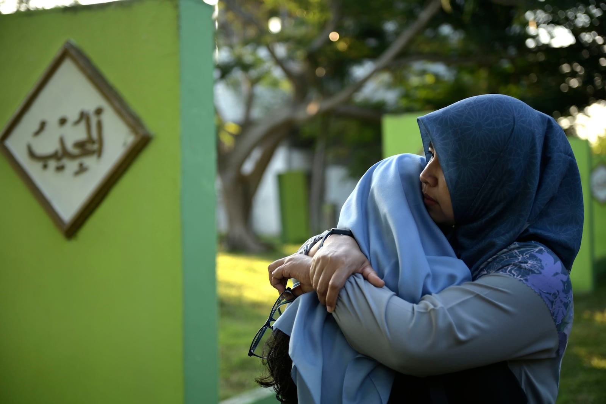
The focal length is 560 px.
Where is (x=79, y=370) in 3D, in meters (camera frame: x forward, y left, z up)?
(2.77, 1.10, -0.83)

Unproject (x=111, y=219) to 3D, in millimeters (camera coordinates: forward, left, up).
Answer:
(2709, 924, -86)

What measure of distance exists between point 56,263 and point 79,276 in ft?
0.51

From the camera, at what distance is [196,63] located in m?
2.62

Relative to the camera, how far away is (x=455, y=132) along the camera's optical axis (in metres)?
1.23

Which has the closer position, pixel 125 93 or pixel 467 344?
pixel 467 344

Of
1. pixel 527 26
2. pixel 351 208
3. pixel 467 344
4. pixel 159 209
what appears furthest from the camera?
pixel 527 26

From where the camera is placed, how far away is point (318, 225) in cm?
1431

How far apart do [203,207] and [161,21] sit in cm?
88

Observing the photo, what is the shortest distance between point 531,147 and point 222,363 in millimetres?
4007

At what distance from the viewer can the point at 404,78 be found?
12273mm

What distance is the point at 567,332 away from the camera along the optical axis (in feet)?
3.94

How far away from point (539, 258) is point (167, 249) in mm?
1785

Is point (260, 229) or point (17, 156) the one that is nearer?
point (17, 156)

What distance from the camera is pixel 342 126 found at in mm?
14391

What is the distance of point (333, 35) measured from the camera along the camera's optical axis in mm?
11133

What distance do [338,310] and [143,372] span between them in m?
1.73

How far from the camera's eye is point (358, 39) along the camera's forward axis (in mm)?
11203

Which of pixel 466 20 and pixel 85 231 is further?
pixel 466 20

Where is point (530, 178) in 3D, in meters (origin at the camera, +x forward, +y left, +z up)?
(1.21, -0.49, 0.05)

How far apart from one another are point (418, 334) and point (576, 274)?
24.1 feet

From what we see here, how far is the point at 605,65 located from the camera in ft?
16.5

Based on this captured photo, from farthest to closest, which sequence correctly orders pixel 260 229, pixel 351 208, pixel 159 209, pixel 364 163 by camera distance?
pixel 260 229, pixel 364 163, pixel 159 209, pixel 351 208
